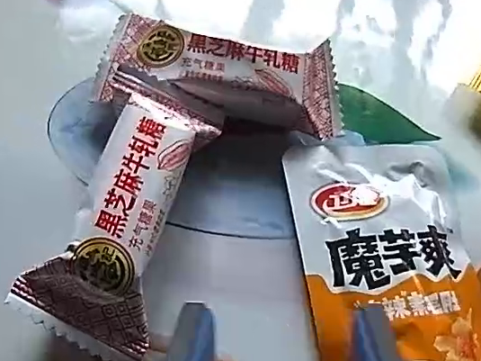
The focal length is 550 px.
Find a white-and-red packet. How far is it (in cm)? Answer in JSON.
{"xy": [269, 85], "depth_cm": 15.7}
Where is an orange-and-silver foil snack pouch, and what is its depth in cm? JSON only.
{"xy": [373, 212], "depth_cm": 15.4}
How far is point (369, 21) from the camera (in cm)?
21.2
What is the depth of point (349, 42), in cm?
20.2
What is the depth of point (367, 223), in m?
0.15
